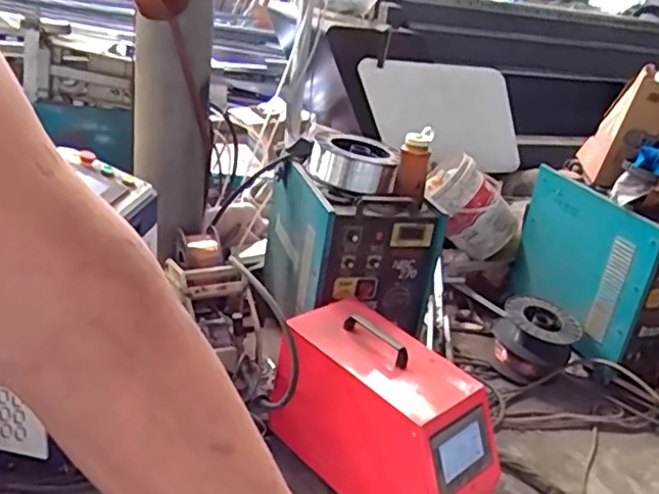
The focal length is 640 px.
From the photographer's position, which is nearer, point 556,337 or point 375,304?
point 375,304

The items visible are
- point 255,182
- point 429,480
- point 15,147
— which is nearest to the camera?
point 15,147

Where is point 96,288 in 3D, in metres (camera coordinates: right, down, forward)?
(-0.102, 0.018, 0.281)

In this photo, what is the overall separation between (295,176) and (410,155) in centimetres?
38.7

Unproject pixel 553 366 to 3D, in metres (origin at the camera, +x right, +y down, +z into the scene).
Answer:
(0.773, 0.415, 2.230)

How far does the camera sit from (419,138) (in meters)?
1.824

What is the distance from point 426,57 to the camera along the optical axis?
2833 millimetres

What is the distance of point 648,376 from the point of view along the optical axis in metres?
2.202

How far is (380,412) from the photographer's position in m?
1.461

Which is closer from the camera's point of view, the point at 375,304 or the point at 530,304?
the point at 375,304

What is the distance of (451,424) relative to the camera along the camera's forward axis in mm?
1461

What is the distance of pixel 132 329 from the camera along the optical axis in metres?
0.291

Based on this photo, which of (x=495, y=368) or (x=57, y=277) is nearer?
(x=57, y=277)

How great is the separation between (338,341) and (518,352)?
0.868 metres

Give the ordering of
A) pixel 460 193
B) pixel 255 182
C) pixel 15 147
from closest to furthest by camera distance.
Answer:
pixel 15 147, pixel 460 193, pixel 255 182

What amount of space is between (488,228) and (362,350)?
113.3 centimetres

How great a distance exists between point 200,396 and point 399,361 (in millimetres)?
1271

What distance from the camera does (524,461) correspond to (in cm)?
185.9

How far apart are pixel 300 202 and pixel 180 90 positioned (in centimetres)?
47.9

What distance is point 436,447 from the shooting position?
1.411 metres

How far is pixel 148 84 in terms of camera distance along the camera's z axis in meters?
1.880

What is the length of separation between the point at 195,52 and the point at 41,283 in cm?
164.0

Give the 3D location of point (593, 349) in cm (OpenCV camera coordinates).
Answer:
(89.4, 34.8, 218.7)
